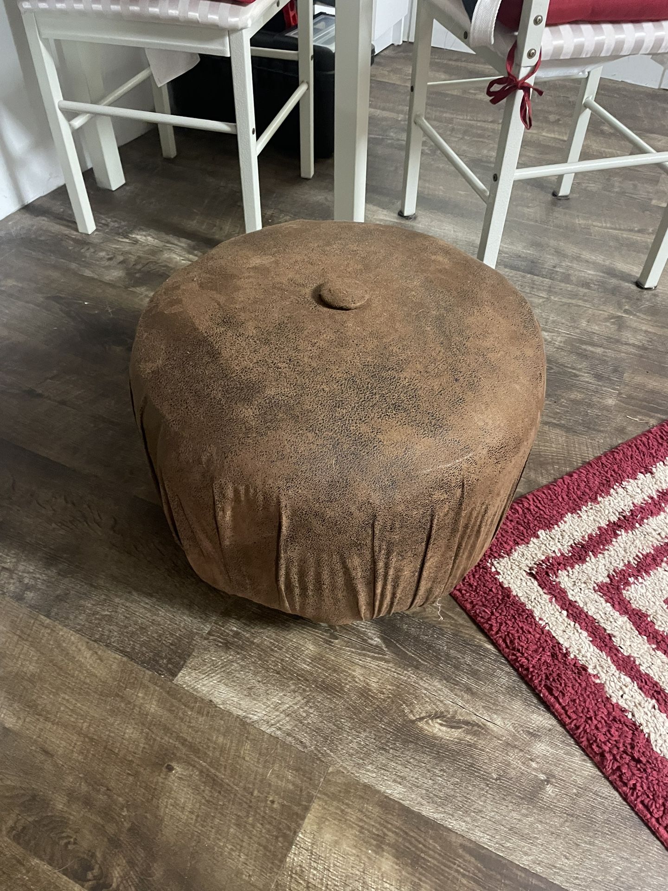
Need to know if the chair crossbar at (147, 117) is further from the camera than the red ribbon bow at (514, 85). yes
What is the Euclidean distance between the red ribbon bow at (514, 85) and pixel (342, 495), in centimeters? Around 74.2 cm.
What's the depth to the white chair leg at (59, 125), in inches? I'd estimate 70.6 in.
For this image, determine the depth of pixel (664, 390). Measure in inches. I'd estimate 64.1 in.
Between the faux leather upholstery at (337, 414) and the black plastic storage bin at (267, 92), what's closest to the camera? The closer one is the faux leather upholstery.
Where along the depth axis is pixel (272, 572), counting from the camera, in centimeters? I'd say 117.2 cm.
